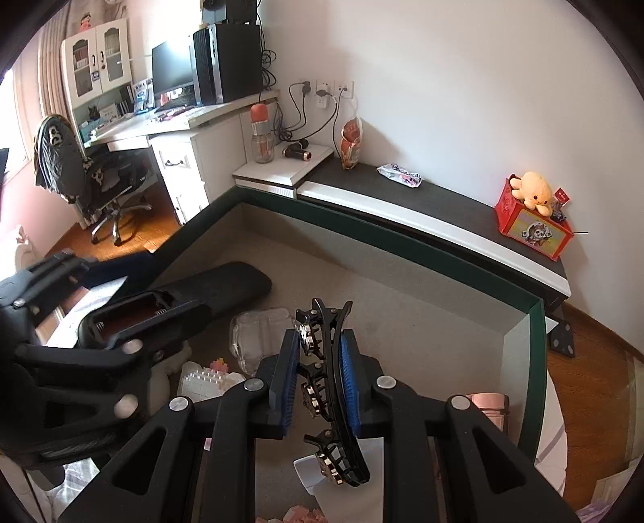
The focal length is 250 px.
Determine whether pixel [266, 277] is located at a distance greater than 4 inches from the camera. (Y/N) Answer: Y
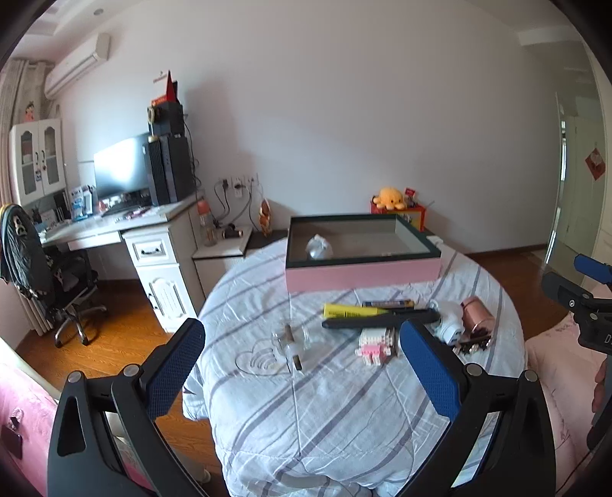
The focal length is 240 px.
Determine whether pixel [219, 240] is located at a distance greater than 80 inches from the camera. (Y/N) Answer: N
